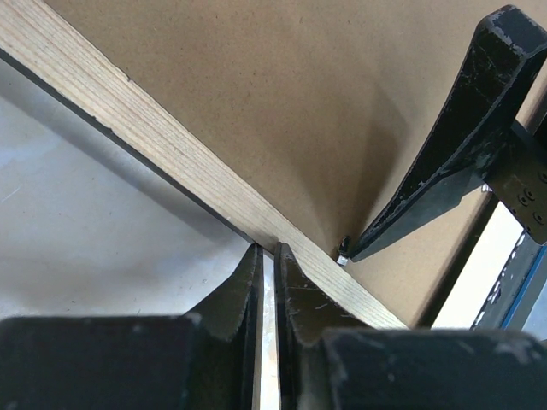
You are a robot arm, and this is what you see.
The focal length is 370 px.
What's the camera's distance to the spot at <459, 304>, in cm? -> 30.2
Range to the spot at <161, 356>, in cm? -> 3.2
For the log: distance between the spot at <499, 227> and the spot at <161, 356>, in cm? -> 36.4
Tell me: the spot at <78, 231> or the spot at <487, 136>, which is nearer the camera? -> spot at <78, 231>
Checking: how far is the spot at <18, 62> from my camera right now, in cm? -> 9.6
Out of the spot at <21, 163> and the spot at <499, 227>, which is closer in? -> spot at <21, 163>
